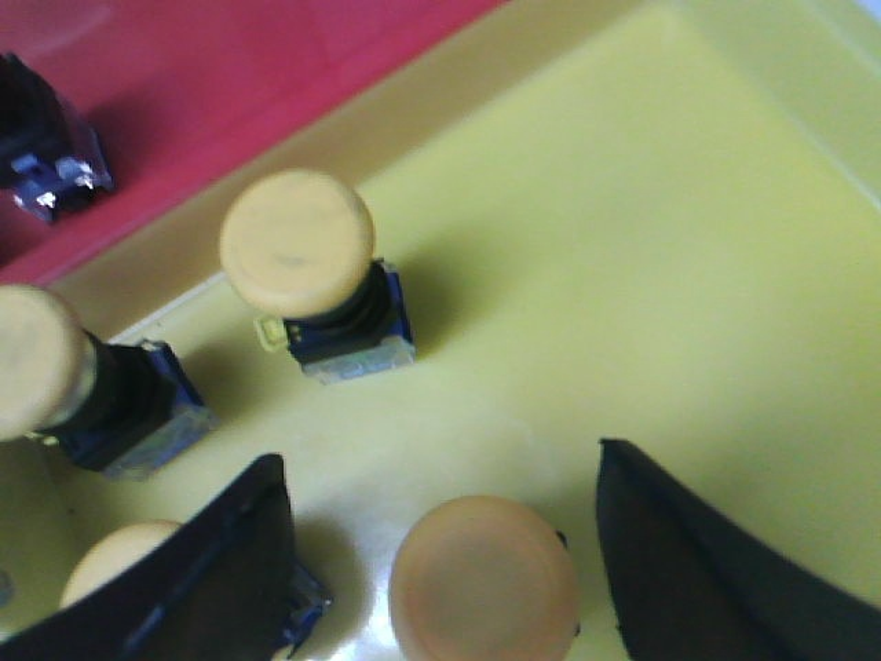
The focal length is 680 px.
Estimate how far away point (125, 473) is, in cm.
21.7
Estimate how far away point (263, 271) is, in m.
0.166
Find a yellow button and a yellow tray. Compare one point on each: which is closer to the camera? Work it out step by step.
Yellow button: at (298, 230), depth ≈ 16.8 cm
Yellow tray: at (620, 193), depth ≈ 24.4 cm
Comparison: 16.8 < 24.4
Closer to the camera: yellow button
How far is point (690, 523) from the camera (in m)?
0.087
